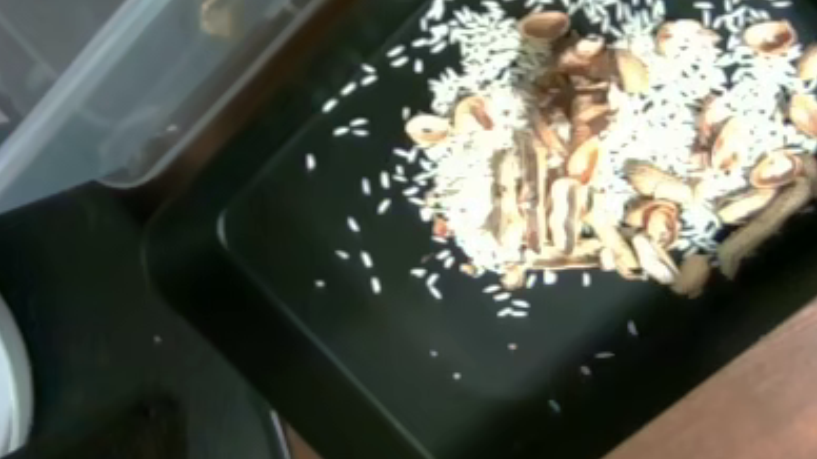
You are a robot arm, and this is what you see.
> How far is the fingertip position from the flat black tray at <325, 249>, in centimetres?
22.2
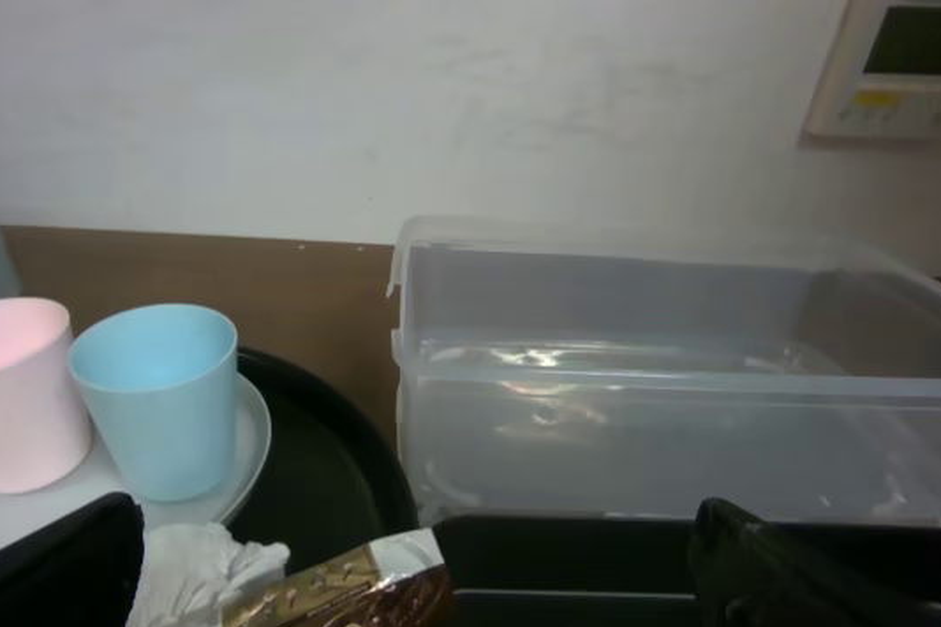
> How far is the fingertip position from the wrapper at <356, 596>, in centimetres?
12.0
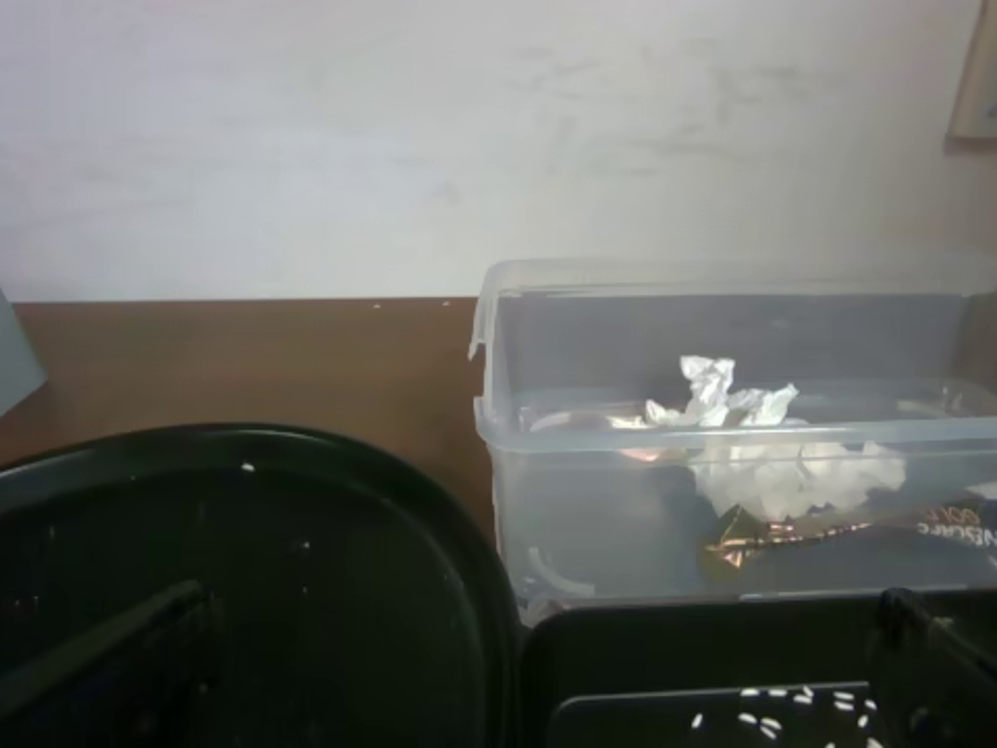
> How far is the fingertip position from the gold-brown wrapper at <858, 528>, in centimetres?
23.7
